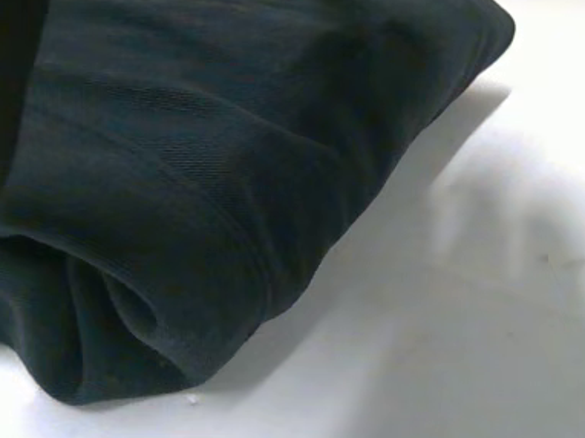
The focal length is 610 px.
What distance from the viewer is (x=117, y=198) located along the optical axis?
12.3 centimetres

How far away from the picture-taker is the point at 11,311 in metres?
0.137

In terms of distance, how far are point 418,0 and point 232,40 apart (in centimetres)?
8.5

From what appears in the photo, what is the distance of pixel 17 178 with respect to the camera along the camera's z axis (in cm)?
12.4

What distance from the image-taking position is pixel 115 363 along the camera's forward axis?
0.131 metres

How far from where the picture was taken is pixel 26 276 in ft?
0.430

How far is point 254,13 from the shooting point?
18.2 centimetres

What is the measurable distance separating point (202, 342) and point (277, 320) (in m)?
0.040

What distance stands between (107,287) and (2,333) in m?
0.043

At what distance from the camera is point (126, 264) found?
4.57 inches

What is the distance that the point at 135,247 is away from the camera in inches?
4.66

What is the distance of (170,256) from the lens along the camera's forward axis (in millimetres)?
120

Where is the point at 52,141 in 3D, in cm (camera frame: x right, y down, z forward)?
(-5.4, -1.7, 13.4)

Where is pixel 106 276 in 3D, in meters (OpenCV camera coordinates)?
(-0.036, 0.011, 0.120)

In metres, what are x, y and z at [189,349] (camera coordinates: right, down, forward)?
(-0.021, 0.026, 0.123)
